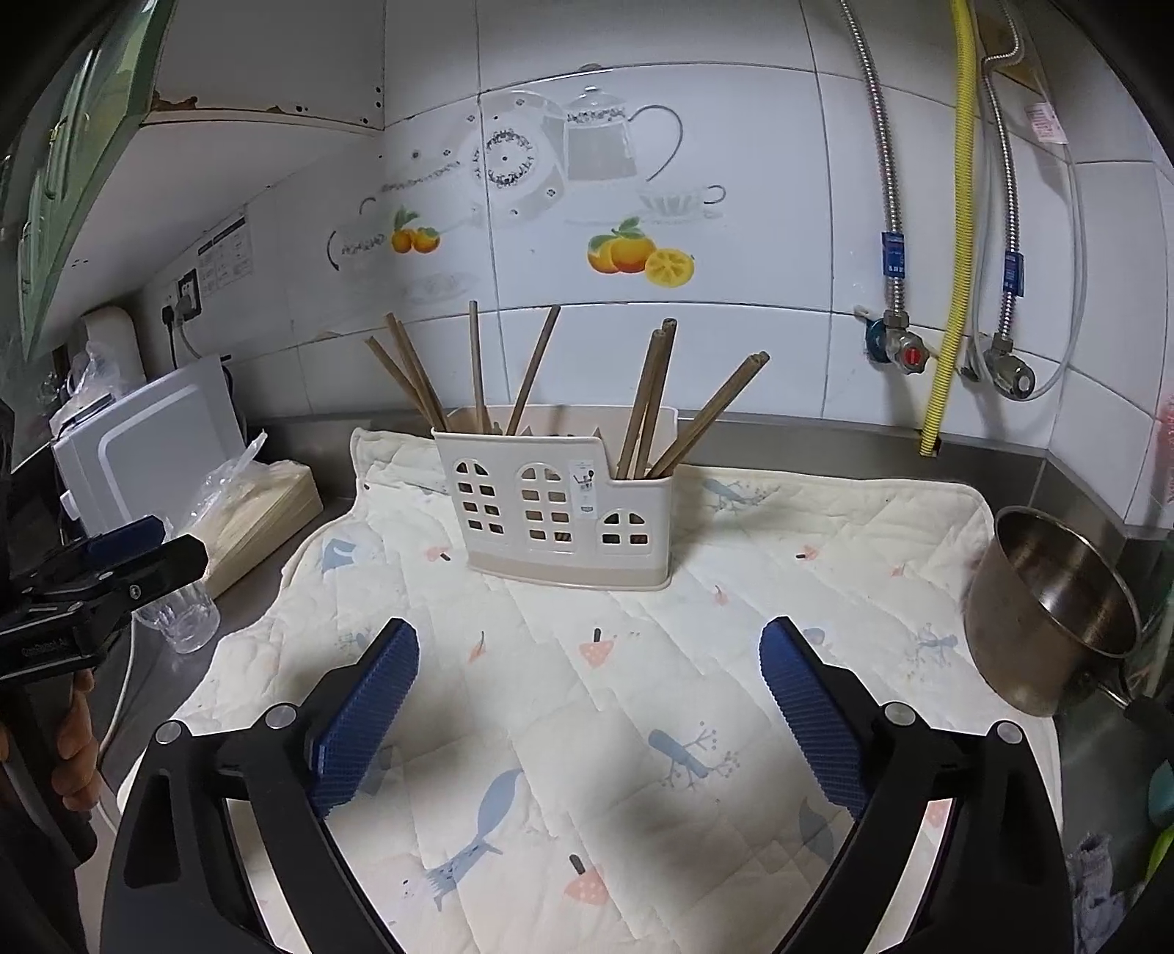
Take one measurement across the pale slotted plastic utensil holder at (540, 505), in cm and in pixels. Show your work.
Physical size ≈ 15.4 cm
Edge pixels: (552, 406), (552, 583)
Apparent size = 583 - 406 = 177 px
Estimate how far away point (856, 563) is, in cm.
37.3
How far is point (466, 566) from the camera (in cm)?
42.2
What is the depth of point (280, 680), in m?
0.29
